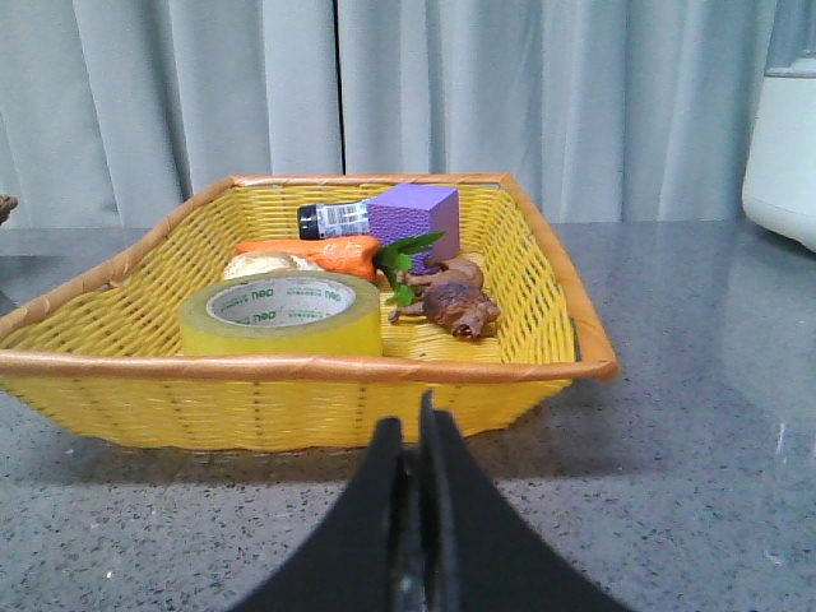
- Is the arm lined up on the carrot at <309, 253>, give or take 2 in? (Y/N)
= N
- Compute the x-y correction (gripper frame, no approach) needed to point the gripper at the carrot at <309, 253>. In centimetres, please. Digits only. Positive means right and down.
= (-8.5, 8.2)
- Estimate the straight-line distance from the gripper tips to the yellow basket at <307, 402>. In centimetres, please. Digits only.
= 17.1
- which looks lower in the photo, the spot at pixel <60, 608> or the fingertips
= the spot at pixel <60, 608>
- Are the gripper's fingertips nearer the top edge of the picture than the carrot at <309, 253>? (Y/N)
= N
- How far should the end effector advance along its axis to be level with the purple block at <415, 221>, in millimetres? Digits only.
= 410
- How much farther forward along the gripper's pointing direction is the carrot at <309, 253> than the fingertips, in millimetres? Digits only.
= 400
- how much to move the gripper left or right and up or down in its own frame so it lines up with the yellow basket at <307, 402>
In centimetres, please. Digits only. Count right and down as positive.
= (-4.7, 7.4)
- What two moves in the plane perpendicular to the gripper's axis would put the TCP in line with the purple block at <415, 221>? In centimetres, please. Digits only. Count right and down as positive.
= (0.3, 5.7)
